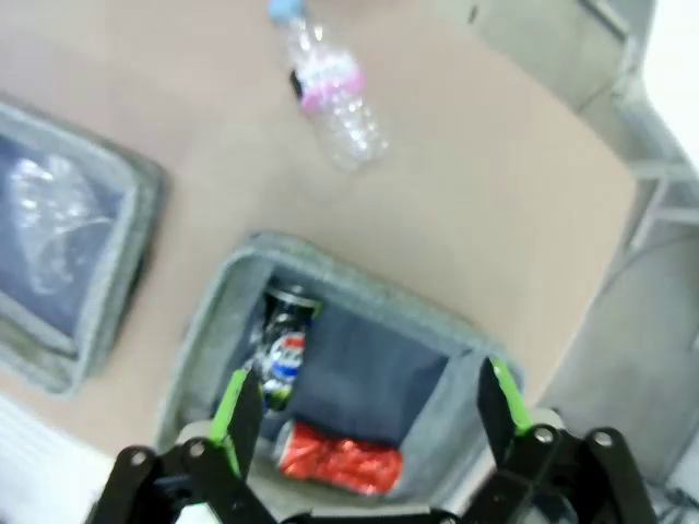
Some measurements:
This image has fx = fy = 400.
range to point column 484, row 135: 370 mm
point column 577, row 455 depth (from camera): 87 mm
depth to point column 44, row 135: 290 mm
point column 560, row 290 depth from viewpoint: 413 mm
